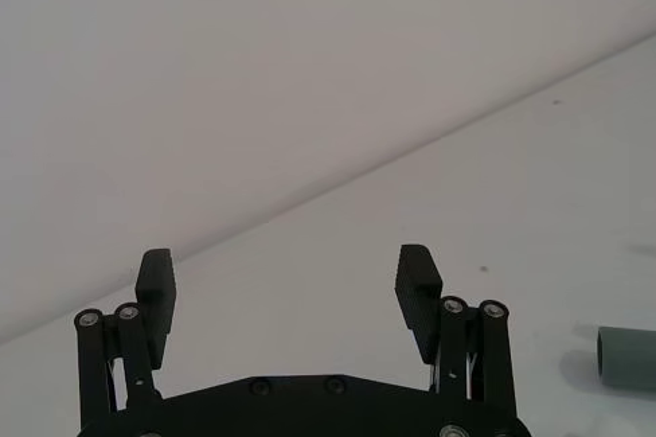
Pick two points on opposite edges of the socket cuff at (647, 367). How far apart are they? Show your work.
Real span ≈ 2.7 cm
Opposite edges: (645, 393), (650, 332)
Apparent span = sqrt((650 - 645)^2 + (393 - 332)^2) = 61 px
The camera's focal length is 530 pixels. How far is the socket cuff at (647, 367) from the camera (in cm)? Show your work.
Depth = focal length * real span / apparent span = 530 * 2.7 / 61 = 23.5 cm
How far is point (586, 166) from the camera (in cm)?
40.6
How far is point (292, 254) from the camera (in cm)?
34.5
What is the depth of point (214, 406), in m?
0.10
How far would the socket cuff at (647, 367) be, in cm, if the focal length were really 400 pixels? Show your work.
Depth = focal length * real span / apparent span = 400 * 2.7 / 61 = 17.7 cm
